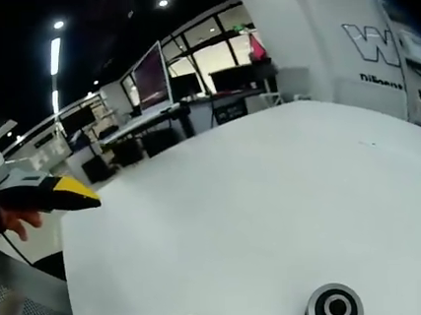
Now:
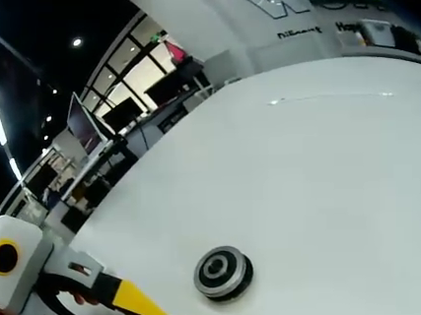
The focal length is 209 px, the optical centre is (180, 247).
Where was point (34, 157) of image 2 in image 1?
[77, 97]
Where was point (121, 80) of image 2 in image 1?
[191, 54]
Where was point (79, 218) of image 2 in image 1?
[100, 169]
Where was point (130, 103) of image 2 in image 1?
[192, 79]
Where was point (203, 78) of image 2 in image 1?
[273, 83]
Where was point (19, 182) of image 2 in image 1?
[53, 115]
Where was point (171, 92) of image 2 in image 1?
[236, 83]
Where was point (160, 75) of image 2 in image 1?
[230, 64]
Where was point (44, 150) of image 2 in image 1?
[90, 93]
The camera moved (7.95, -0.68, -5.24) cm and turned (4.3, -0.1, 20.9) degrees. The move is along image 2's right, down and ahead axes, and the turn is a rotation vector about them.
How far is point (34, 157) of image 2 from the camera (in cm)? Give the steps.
Match in image 1: (77, 97)
Lens distortion: too large to triangulate
Estimated depth ≈ 409.4 cm
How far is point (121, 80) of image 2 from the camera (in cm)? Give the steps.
Match in image 1: (191, 54)
Lens distortion: too large to triangulate
Estimated depth ≈ 300.7 cm
